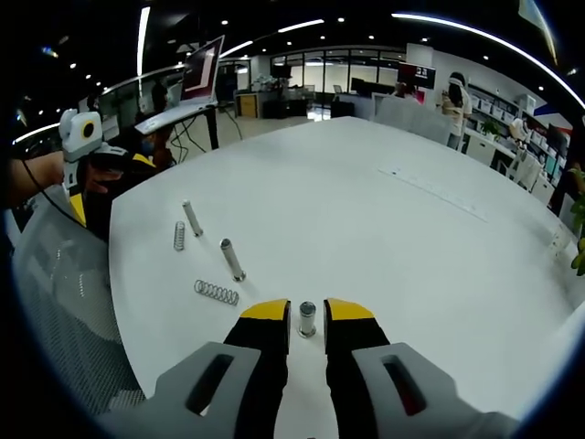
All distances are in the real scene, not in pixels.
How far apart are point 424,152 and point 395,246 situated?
1.835 feet

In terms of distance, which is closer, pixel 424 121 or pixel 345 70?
pixel 424 121

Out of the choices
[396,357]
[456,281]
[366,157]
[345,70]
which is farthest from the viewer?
[345,70]

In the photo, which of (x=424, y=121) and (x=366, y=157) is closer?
(x=366, y=157)

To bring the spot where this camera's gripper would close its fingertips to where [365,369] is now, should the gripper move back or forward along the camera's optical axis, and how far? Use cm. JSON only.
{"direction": "back", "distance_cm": 7.9}

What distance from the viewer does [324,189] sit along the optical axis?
356mm

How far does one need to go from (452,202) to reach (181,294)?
0.51 metres

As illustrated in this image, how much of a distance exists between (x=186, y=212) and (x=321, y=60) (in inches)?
240.60

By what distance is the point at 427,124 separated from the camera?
78.4cm

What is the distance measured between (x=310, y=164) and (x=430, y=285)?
1.187 ft

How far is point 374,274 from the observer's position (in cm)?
20.8

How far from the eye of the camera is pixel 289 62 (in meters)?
4.56

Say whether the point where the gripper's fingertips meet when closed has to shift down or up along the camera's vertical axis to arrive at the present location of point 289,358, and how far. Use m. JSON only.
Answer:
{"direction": "down", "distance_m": 0.063}

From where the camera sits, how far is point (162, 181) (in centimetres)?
41.5

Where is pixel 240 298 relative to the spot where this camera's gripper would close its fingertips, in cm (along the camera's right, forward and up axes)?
(-6.7, 6.1, -2.5)

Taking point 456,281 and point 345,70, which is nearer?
point 456,281

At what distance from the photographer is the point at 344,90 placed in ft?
14.67

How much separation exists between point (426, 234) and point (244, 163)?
42.8 cm

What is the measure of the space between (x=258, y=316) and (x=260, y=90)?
5411mm

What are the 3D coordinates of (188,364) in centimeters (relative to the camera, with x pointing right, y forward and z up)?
(-3.7, 4.2, -4.9)

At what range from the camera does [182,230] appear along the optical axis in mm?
262

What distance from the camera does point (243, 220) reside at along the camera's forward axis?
0.29m

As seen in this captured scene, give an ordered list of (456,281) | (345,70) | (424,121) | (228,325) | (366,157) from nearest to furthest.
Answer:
(228,325) < (456,281) < (366,157) < (424,121) < (345,70)

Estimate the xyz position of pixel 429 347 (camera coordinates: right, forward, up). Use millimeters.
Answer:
(129, 129, -131)

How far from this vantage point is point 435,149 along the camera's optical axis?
642mm

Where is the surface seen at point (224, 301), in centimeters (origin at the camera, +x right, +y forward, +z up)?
(-8.1, 18.1, -9.0)

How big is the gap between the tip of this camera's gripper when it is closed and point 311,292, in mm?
72
